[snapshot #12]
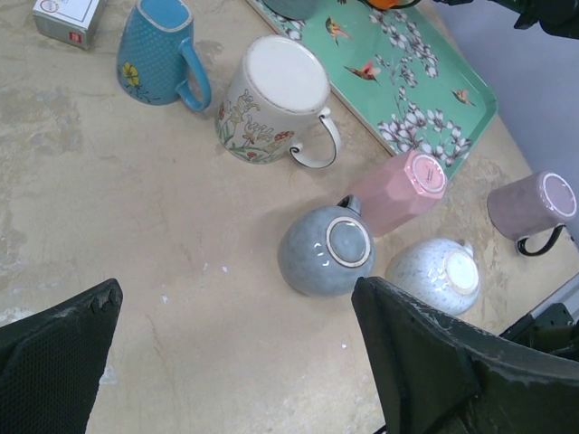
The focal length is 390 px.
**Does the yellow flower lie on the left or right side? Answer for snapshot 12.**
left

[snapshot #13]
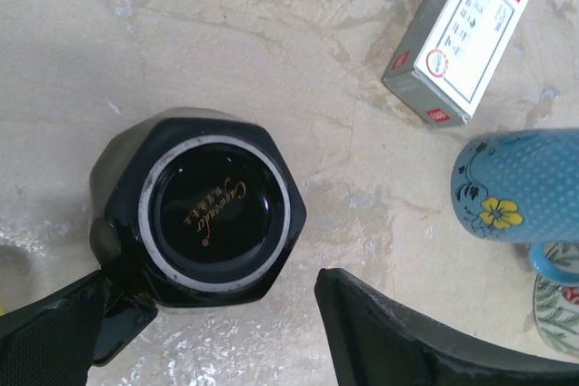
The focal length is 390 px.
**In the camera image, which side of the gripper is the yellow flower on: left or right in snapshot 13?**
right

